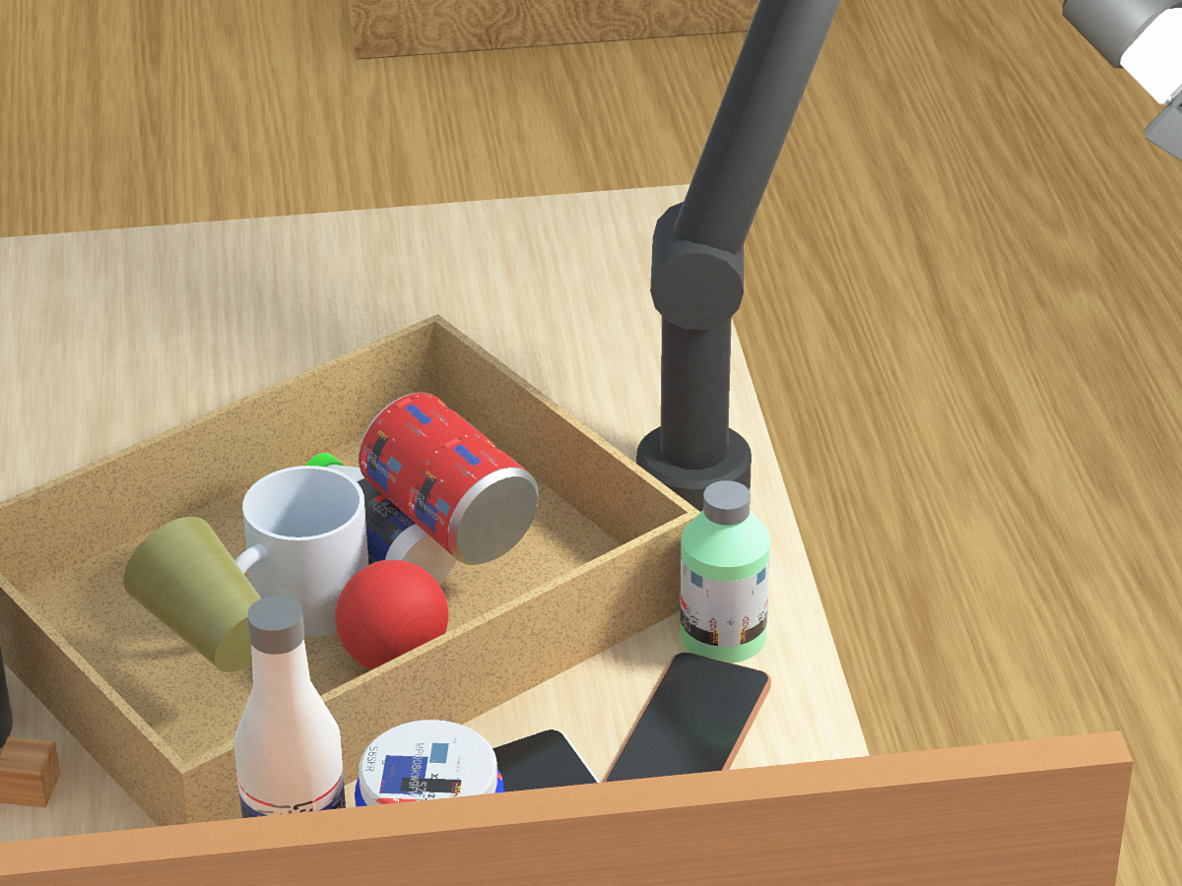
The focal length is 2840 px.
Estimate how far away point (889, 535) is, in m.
2.96
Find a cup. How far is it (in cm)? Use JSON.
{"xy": [195, 591], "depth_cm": 178.0}
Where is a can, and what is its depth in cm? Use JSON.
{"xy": [448, 477], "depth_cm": 184.6}
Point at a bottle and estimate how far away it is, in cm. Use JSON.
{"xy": [285, 723], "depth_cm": 157.9}
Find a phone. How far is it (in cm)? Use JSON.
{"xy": [692, 720], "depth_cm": 181.3}
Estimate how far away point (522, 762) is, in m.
1.78
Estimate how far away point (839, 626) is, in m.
2.84
